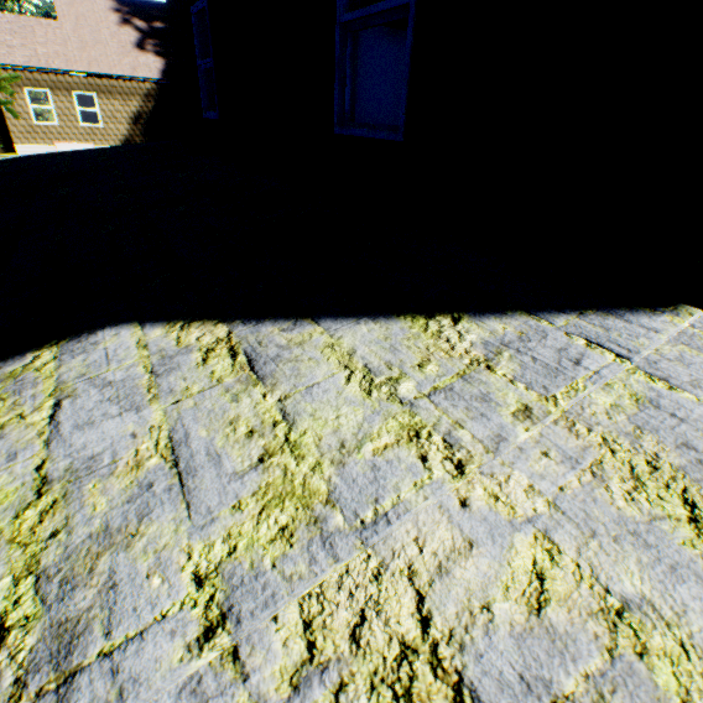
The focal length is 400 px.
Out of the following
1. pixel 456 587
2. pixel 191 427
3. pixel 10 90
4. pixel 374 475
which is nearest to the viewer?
pixel 456 587

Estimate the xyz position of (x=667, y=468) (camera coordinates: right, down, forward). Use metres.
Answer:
(0.85, 0.31, 1.05)

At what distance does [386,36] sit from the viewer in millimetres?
9914

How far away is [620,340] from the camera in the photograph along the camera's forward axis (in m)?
1.48

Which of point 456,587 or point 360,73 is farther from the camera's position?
point 360,73

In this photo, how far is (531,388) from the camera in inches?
53.0

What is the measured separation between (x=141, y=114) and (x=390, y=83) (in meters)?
18.6

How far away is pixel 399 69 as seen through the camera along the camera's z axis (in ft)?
34.4

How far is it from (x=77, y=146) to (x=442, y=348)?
27320 millimetres

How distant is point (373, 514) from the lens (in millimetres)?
1056

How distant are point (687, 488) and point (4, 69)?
28.3 m

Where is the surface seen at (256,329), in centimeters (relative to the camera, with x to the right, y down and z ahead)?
(-45, -11, 187)

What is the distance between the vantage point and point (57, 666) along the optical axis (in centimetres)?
88

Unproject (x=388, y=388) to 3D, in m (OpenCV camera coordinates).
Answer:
(0.13, 0.13, 1.44)

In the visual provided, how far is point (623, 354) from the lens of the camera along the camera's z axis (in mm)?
1419

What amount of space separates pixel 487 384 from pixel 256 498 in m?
0.84

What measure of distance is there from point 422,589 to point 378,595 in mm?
100

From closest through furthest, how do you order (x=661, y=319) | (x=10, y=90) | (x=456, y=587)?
1. (x=456, y=587)
2. (x=661, y=319)
3. (x=10, y=90)

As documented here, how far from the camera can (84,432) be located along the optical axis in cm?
145

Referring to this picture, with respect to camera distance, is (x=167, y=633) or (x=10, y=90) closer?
(x=167, y=633)

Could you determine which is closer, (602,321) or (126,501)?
(126,501)

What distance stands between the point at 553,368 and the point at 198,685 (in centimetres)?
133

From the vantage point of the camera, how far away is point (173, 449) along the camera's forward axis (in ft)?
4.37
